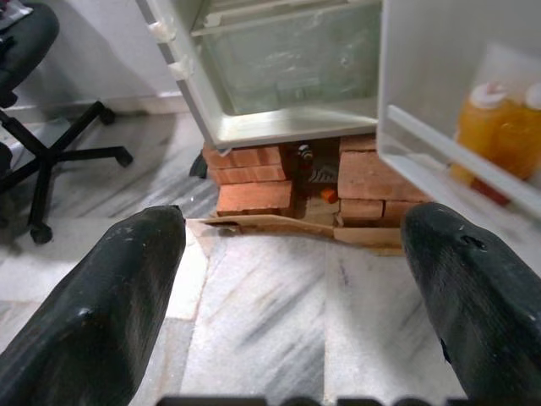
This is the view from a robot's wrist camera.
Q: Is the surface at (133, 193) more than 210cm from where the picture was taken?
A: No
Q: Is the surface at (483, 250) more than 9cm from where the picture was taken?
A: No
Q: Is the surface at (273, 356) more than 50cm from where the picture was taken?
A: Yes
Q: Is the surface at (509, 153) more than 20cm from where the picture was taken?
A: Yes
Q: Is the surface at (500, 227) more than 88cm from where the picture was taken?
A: No
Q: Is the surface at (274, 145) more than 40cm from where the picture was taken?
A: Yes
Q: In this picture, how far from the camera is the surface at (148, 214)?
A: 8.6cm
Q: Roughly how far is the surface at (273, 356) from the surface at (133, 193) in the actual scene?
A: 70.8cm
